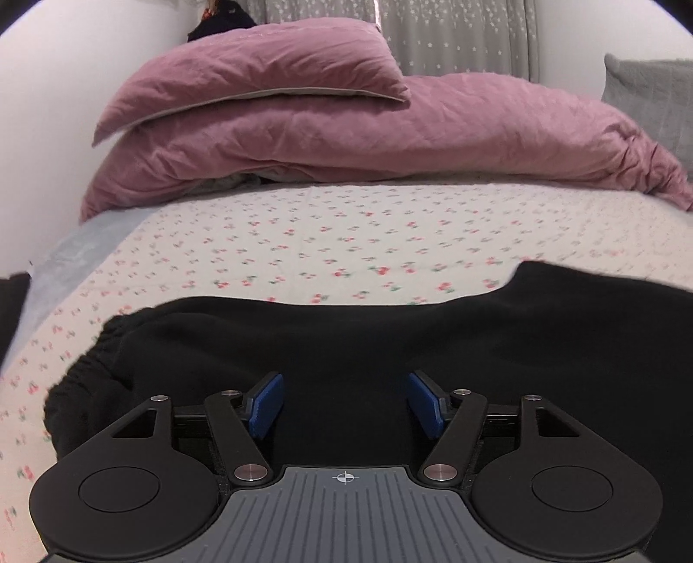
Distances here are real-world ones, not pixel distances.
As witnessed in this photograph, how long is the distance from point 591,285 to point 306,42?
565 mm

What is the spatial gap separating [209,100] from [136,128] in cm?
19.6

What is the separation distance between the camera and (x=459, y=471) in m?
0.060

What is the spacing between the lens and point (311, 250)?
33.2 cm

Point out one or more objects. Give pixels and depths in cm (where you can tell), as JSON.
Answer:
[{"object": "cherry-print sheet", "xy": [329, 243], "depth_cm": 34.3}, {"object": "white wall", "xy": [43, 130]}, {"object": "heaped pink duvet", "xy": [347, 134], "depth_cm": 48.1}]

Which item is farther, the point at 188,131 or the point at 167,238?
the point at 188,131

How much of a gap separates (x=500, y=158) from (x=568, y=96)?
0.359 meters

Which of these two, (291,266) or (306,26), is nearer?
(291,266)

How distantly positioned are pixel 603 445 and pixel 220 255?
35.4 cm

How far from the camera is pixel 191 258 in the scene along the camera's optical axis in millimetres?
333

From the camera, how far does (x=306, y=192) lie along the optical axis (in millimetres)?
493

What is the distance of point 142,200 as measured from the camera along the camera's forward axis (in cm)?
51.2

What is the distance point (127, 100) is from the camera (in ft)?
1.364

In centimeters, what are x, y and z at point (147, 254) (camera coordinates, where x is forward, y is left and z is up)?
(35.1, 25.4, 5.6)

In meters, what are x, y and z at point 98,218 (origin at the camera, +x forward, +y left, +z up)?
(0.485, 0.490, 0.158)

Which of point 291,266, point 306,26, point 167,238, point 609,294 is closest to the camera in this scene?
point 609,294

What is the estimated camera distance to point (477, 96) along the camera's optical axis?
50.8 centimetres

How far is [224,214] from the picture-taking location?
1.418 feet
